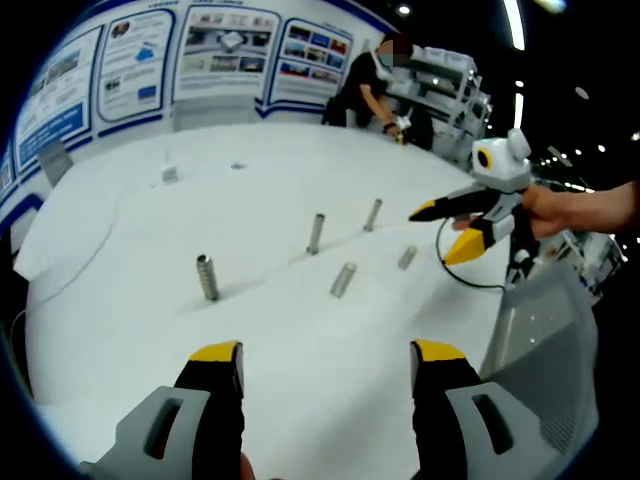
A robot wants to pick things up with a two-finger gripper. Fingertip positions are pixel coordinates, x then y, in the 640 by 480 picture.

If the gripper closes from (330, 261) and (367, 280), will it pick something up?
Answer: Yes

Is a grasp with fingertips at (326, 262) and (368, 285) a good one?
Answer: Yes

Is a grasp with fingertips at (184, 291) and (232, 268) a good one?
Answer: Yes

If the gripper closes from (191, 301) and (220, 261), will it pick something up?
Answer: Yes

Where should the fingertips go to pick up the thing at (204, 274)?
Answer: [[204, 300], [216, 264]]

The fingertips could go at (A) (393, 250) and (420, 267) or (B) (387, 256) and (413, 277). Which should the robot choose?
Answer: A

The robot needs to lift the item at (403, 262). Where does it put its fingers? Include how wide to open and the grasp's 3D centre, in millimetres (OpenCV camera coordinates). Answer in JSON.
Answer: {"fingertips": [[396, 252], [416, 266]], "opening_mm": 38, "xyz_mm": [128, 22, 309]}

